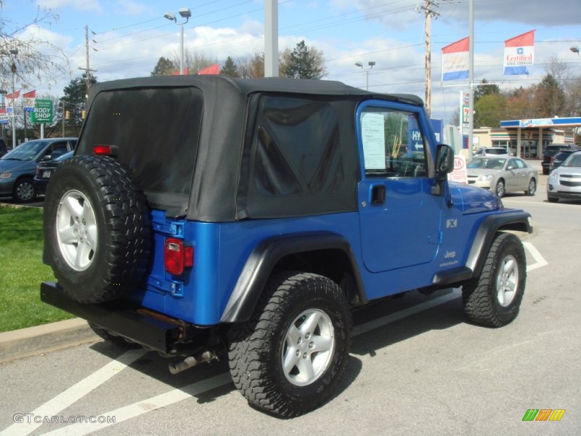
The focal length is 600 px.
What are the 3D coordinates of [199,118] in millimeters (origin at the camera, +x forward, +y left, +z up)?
(3752, 567, 616)

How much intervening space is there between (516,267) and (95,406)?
13.7 feet

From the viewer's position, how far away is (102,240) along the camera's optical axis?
3.54 metres

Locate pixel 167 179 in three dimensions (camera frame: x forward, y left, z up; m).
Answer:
(3.82, 0.78, 0.25)

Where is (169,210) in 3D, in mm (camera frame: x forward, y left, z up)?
(3625, 728, 46)

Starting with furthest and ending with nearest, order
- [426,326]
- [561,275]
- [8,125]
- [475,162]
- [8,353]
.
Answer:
1. [8,125]
2. [475,162]
3. [561,275]
4. [426,326]
5. [8,353]

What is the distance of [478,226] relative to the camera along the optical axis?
5633mm

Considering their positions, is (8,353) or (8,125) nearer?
(8,353)

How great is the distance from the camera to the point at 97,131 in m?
4.59

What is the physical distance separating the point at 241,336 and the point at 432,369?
1.89 meters

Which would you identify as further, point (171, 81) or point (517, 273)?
point (517, 273)

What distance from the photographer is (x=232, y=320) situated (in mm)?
3520

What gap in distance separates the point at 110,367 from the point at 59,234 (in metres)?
1.29

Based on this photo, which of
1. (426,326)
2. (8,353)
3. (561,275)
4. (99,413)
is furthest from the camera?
(561,275)

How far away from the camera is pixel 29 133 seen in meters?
70.1

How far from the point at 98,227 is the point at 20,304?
105 inches

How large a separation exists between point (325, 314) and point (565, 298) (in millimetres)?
4519

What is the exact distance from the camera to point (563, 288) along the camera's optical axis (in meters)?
7.88

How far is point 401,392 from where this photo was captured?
172 inches

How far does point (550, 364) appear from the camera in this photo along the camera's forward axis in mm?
4969

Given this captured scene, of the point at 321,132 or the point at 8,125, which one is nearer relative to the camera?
the point at 321,132

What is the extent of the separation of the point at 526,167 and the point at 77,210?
21.6 meters

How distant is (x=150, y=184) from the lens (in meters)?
3.90
